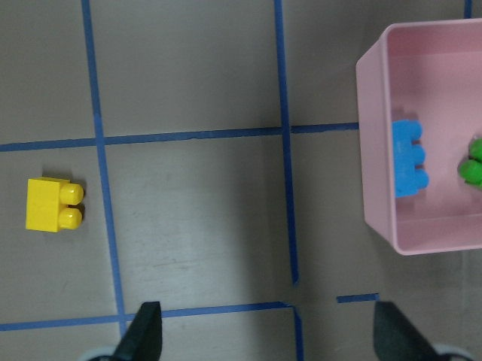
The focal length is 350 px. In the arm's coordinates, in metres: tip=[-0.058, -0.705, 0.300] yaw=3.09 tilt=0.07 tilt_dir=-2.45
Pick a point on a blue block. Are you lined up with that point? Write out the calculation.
Blue block: at (409, 154)
Where the gripper would land: (242, 210)
Error right in the image ≈ 0.207 m
Error up in the image ≈ 0.070 m
Image right, in the arm's axes = (cos(yaw), sin(yaw)) = (cos(3.09), sin(3.09)) = (-0.999, 0.052)
Image up, in the arm's axes = (-sin(yaw), cos(yaw)) = (-0.052, -0.999)
Move = error right * image right + error up * image up = 0.207 * (-0.999, 0.052) + 0.070 * (-0.052, -0.999) = (-0.210, -0.059) m
New position = tip + move = (-0.058, -0.705) + (-0.210, -0.059) = (-0.268, -0.764) m
Distance to move = sqrt((-0.210)^2 + (-0.059)^2) = 0.218 m
Lined up (within 0.02 m)? 0.218 >= 0.02, so no
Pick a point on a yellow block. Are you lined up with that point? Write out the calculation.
Yellow block: at (50, 195)
Where the gripper would land: (242, 210)
Error right in the image ≈ -0.233 m
Error up in the image ≈ 0.030 m
Image right, in the arm's axes = (cos(yaw), sin(yaw)) = (cos(3.09), sin(3.09)) = (-0.999, 0.052)
Image up, in the arm's axes = (-sin(yaw), cos(yaw)) = (-0.052, -0.999)
Move = error right * image right + error up * image up = -0.233 * (-0.999, 0.052) + 0.030 * (-0.052, -0.999) = (0.231, -0.042) m
New position = tip + move = (-0.058, -0.705) + (0.231, -0.042) = (0.173, -0.747) m
Distance to move = sqrt(0.231^2 + (-0.042)^2) = 0.235 m
Lined up (within 0.02 m)? 0.235 >= 0.02, so no
